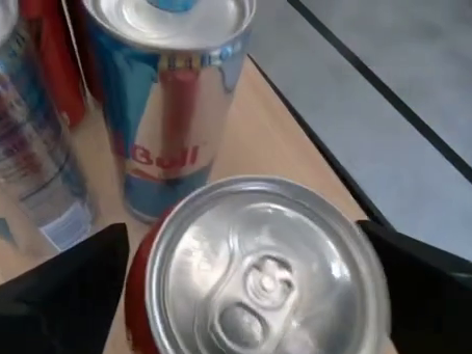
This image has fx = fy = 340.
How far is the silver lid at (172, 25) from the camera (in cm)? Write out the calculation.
Physical size ≈ 4.0 cm
Edges: (102, 25), (248, 25)
Apparent size = 248 − 102 = 146 px
Depth = focal length × physical size / apparent size = 340 × 4.0 / 146 = 9.3 cm
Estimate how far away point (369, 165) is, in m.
1.38
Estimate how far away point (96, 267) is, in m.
0.08
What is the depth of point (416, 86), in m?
1.64
